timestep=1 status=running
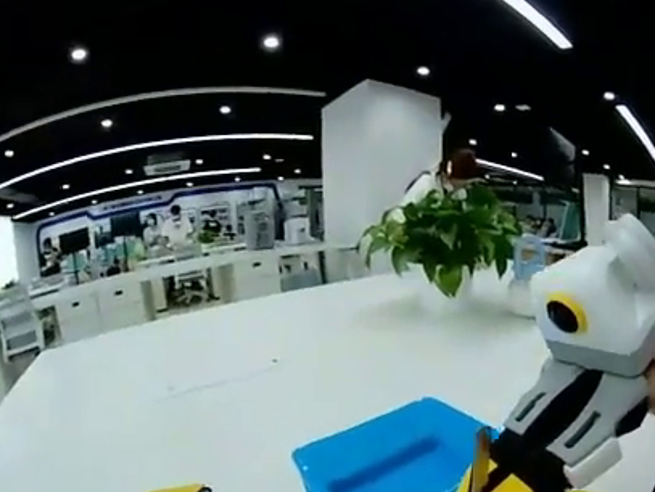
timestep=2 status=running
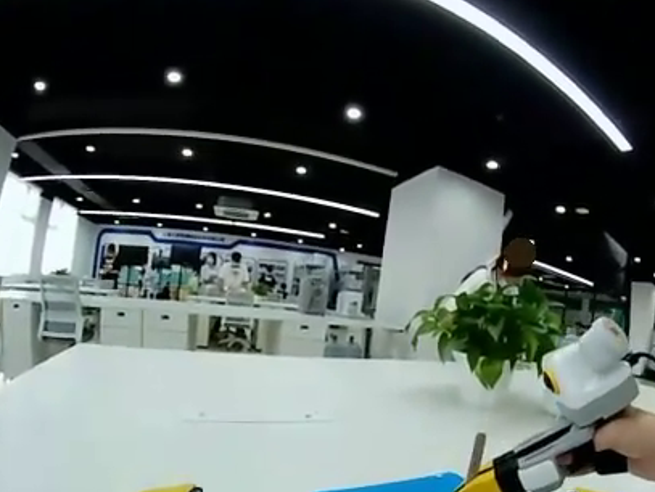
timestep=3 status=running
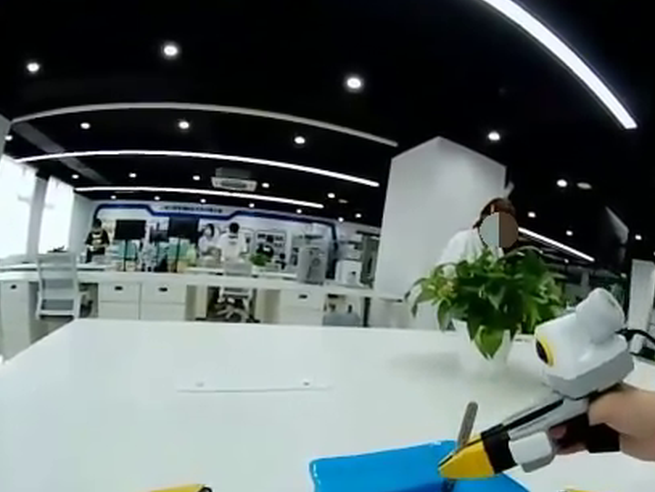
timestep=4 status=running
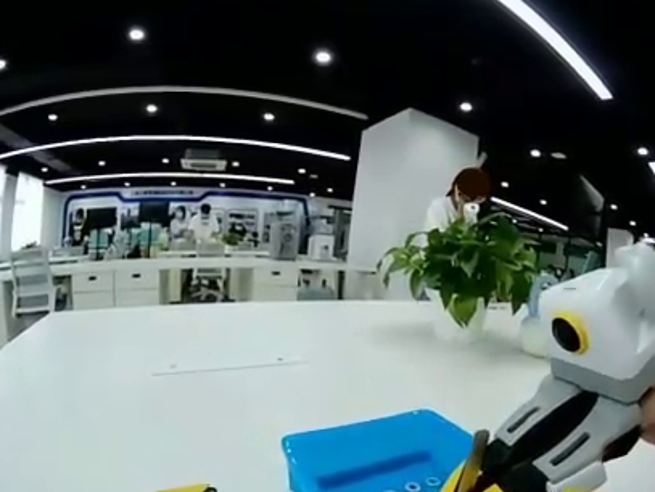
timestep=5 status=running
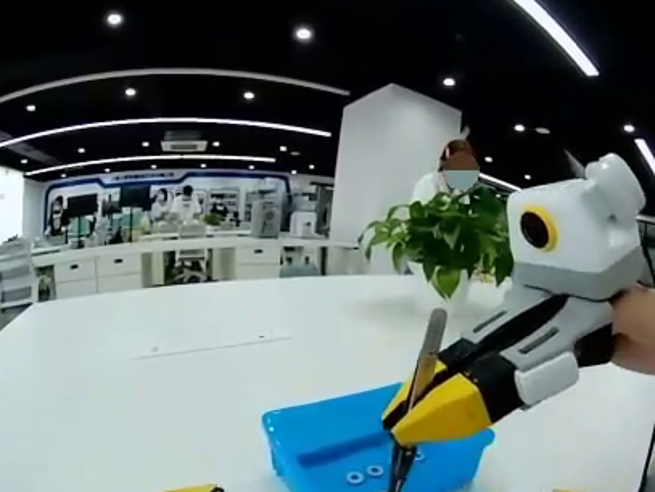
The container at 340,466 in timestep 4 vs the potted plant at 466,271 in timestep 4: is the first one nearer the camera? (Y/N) Y
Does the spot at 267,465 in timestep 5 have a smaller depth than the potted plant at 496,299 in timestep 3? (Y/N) Y
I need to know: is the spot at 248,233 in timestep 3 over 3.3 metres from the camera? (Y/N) Y
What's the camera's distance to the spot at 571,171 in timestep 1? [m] 1.62
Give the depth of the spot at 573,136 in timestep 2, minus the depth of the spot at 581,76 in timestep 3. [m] 0.77
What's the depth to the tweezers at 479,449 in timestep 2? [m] 0.23
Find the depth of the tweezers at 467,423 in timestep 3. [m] 0.23
